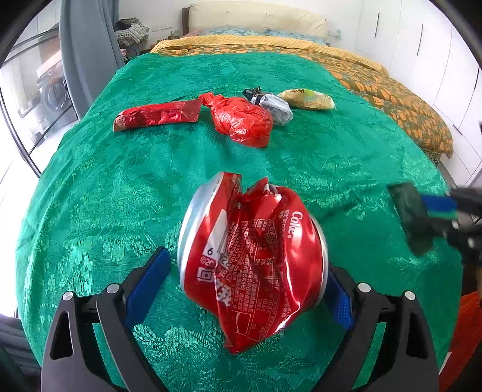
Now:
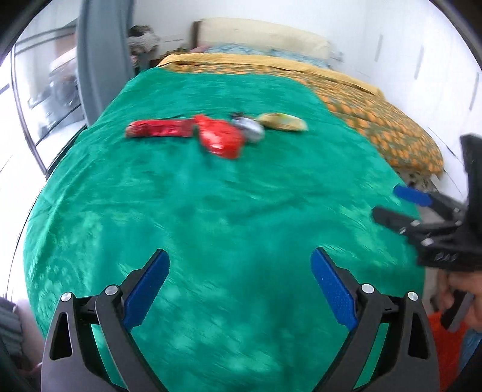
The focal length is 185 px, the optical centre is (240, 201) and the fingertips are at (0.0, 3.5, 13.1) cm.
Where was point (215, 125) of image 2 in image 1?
[232, 104]
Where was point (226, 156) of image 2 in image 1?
[252, 144]
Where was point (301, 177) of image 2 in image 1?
[349, 168]
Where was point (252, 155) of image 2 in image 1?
[284, 142]
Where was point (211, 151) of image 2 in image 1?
[232, 139]
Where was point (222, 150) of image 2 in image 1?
[247, 136]
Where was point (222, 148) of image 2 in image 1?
[246, 133]
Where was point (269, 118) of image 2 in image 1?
[292, 95]
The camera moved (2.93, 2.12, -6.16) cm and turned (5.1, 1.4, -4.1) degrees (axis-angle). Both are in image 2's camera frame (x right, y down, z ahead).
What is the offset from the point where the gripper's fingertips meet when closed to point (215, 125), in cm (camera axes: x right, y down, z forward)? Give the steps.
Match in image 1: (232, 104)
Lens distortion: too large to triangulate
Depth ≈ 24.6 cm
Right of the camera ≈ -3.5 cm
Down from the camera ≈ -10.8 cm
Offset = (right, down, depth) - fingertips = (-3.5, -10.8, 24.6) - (0.0, 3.5, 13.1) = (-3.5, -14.3, 11.5) cm
Would closing now pinch that exact spot? no
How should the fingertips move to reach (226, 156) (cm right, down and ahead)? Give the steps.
Match in image 1: (252, 144)
Lens distortion: small
Without the rotation = (252, 144) rotated by (-5.1, -1.4, 4.1) degrees = (251, 162)
Shift in x = 251 - 226 = 25 px
Pixels from centre = 251 - 240 = 11 px
Depth = (focal length · move right - pixels from centre · move ahead) / shift = (185 · 2.93 - 11 · (-6.16)) / 25 = (542.05 - (-67.76)) / 25 = 609.81 / 25 = 24.4 cm
Right of the camera ≈ -1.9 cm
Down from the camera ≈ -6.2 cm
Offset = (right, down, depth) - fingertips = (-1.9, -6.2, 24.4) - (0.0, 3.5, 13.1) = (-1.9, -9.7, 11.3) cm
Would closing now pinch that exact spot? no
